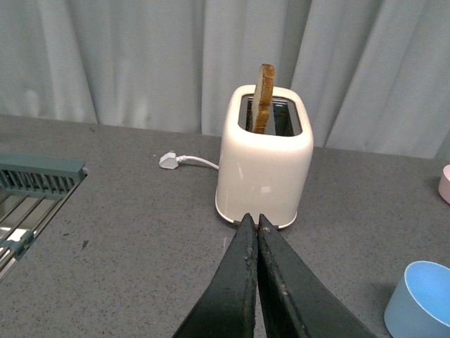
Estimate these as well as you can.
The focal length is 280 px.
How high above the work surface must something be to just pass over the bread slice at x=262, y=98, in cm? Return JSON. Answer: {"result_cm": 23.4}
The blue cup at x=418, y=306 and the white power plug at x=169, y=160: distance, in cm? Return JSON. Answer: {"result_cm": 45.4}
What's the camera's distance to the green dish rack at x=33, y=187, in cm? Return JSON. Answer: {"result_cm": 58.1}
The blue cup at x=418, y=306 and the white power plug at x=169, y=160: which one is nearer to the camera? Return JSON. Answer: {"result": "blue cup"}
